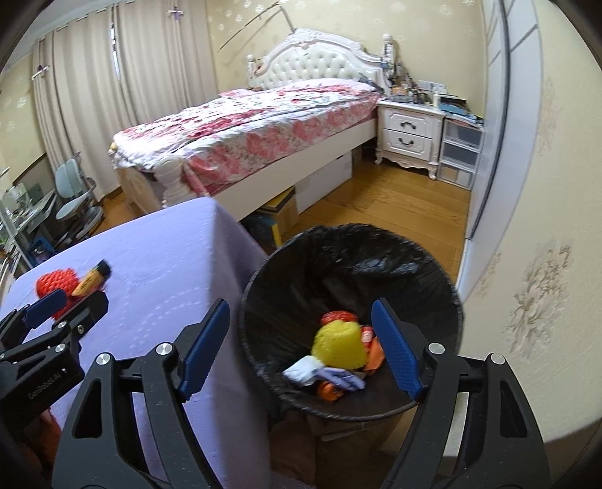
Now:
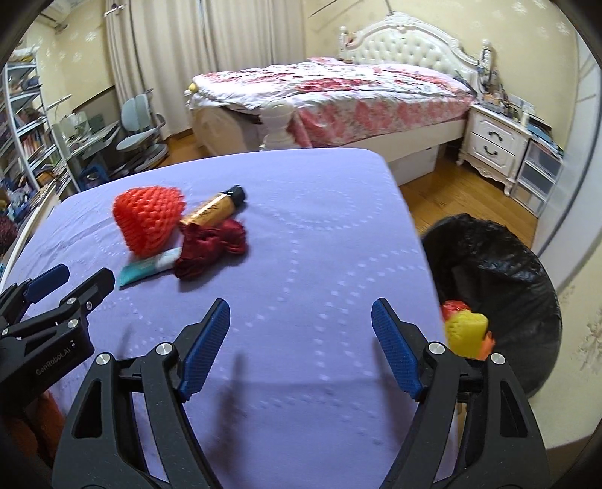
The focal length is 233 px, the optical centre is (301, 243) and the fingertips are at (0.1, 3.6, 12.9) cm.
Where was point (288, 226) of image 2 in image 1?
[127, 285]
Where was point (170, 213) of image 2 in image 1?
[67, 288]
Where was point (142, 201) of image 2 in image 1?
[47, 283]
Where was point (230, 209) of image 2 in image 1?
[99, 279]
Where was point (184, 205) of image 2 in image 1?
[78, 280]
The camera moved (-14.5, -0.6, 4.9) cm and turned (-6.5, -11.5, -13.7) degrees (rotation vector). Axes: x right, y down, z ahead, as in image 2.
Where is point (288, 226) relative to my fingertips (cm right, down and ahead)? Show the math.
Same point in image 1: (127, 285)
Lens distortion: too large to triangulate
Depth ≈ 19.5 cm
Right of the camera = (x - centre x) * depth / focal length = (288 - 301) * 19.5 / 233 = -1.1 cm
Down from the camera = (y - centre y) * depth / focal length = (226 - 243) * 19.5 / 233 = -1.4 cm
From the fingertips = (right, down, depth) - fingertips = (-1.1, -1.4, 19.5) - (0.1, 3.6, 12.9) = (-1.2, -5.0, 6.6) cm
Would the fingertips close on that exact spot? no
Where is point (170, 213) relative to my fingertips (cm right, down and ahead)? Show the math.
Same point in image 1: (67, 288)
Lens distortion: too large to triangulate
Depth ≈ 18.8 cm
Right of the camera ≈ -12.0 cm
Down from the camera ≈ -2.7 cm
From the fingertips = (right, down, depth) - fingertips = (-12.0, -2.7, 18.8) - (0.1, 3.6, 12.9) = (-12.1, -6.3, 5.9) cm
Would the fingertips close on that exact spot? no
